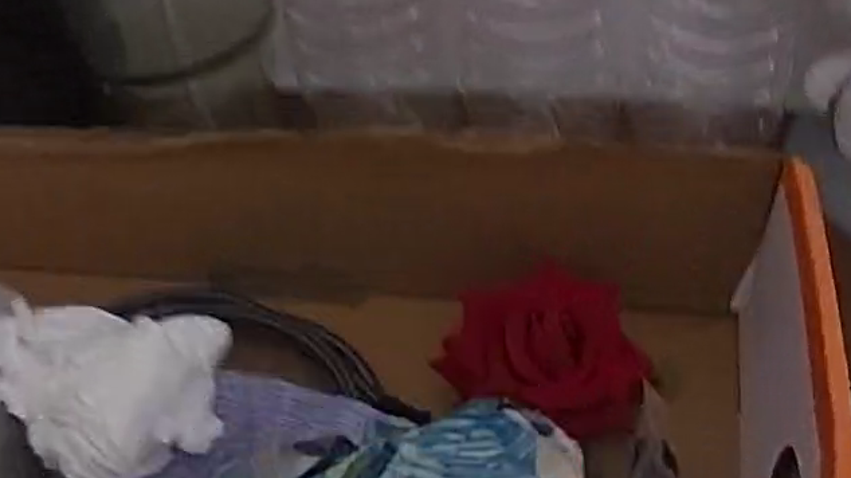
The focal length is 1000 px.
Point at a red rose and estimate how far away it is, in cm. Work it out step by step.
Position in the image: (548, 345)
Opposite edges: (462, 314), (645, 381)
Size in the image = √((645 − 462)² + (381 − 314)²) = 195 px
Actual size ≈ 5.8 cm
Depth = focal length × actual size ÷ size in the image = 1000 × 5.8 ÷ 195 = 29.7 cm
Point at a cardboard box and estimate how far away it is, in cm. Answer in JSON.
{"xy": [361, 236], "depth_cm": 32.0}
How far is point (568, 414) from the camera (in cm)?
27.4
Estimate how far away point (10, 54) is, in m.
0.376
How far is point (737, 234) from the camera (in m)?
0.291
